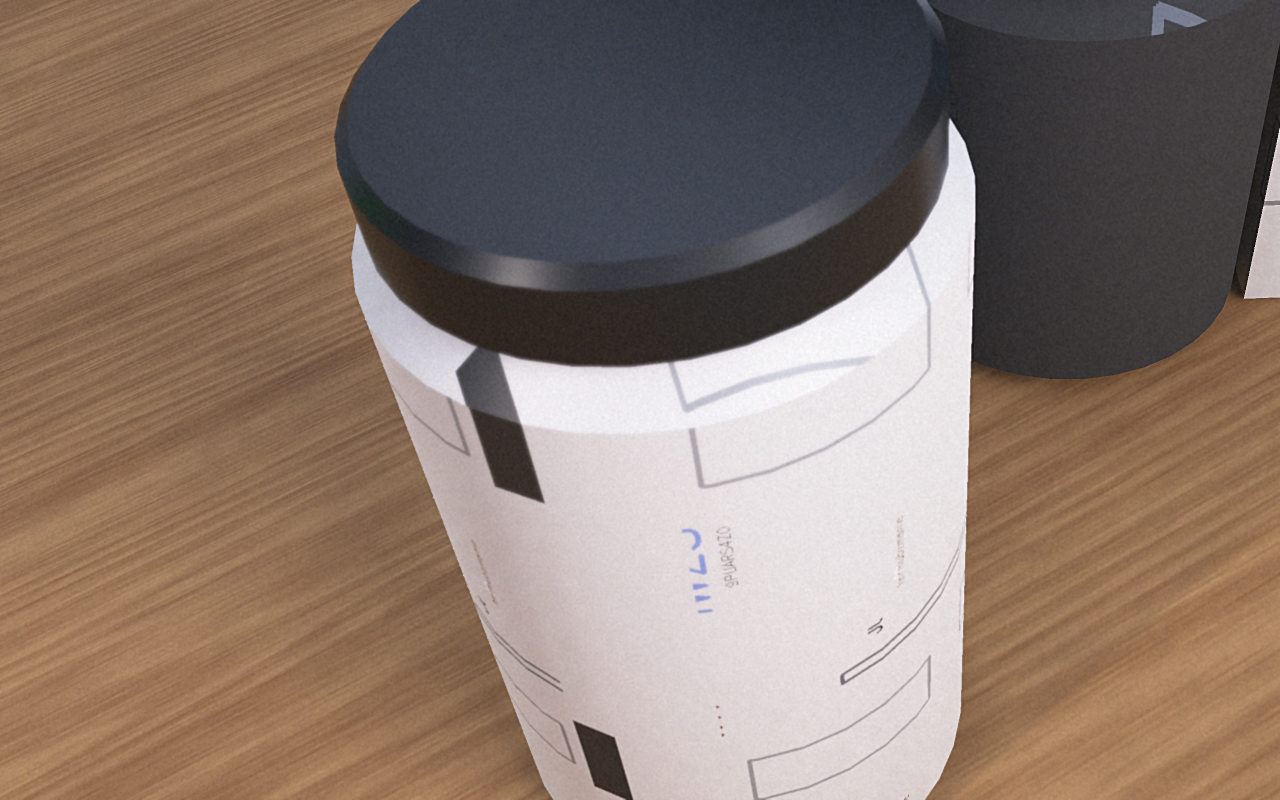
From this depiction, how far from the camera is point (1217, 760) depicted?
0.818 feet

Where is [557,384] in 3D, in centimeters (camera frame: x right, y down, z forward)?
(-0.9, -0.2, 16.1)

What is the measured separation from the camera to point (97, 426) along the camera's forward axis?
34.4 centimetres

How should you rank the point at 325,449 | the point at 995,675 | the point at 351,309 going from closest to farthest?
1. the point at 995,675
2. the point at 325,449
3. the point at 351,309

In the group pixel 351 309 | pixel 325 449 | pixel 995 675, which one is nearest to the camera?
pixel 995 675

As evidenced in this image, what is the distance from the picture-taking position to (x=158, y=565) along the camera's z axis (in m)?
0.312

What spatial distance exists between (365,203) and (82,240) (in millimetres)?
260

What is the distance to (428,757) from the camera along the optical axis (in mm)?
271

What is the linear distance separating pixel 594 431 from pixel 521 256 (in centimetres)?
2.1

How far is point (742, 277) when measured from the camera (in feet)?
0.488

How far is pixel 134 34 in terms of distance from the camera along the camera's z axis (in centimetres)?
46.2

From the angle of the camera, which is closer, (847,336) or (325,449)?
(847,336)

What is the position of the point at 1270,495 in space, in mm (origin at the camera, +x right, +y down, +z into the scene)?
(121, 18, 284)

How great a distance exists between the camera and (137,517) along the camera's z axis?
1.057 ft

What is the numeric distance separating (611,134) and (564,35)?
0.021 metres

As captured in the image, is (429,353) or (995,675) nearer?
(429,353)

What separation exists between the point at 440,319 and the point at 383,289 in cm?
1.7

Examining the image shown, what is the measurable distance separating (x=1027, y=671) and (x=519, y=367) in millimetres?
142

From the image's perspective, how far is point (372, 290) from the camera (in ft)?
0.584

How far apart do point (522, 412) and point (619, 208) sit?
0.083ft

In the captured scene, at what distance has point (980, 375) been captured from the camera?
31.6 centimetres

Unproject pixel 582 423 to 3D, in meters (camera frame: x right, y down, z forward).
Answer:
(-0.006, 0.003, 0.160)

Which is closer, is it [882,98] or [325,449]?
[882,98]
